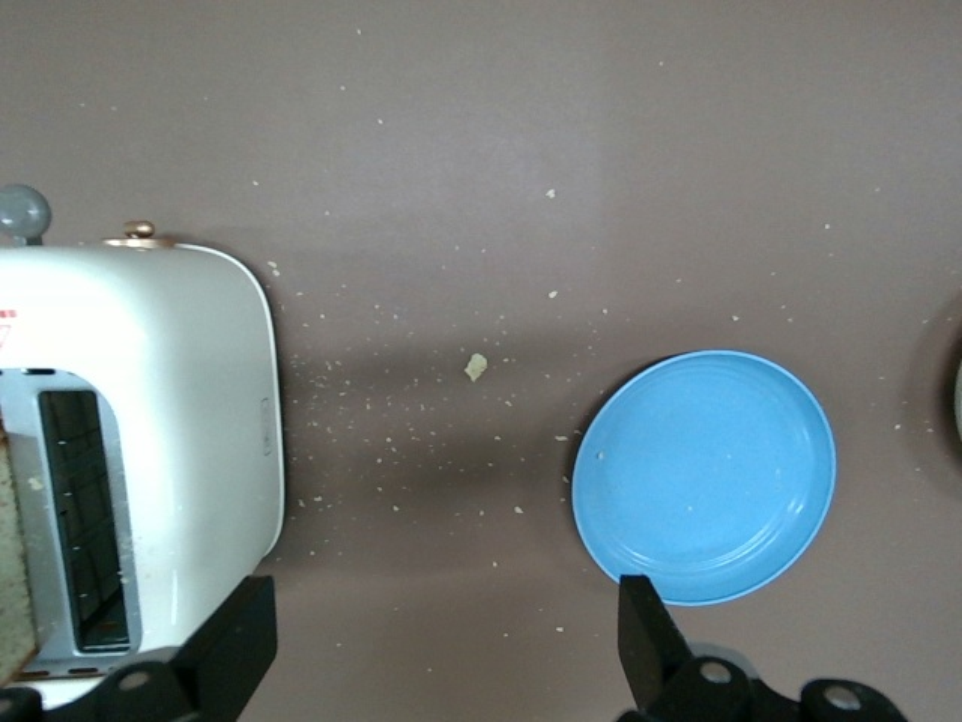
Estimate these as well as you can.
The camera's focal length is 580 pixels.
If the brown slice were picked up and set down at the toaster, it would have traveled across the image to the right.
the on-screen vertical direction for getting the brown slice to the toaster is up
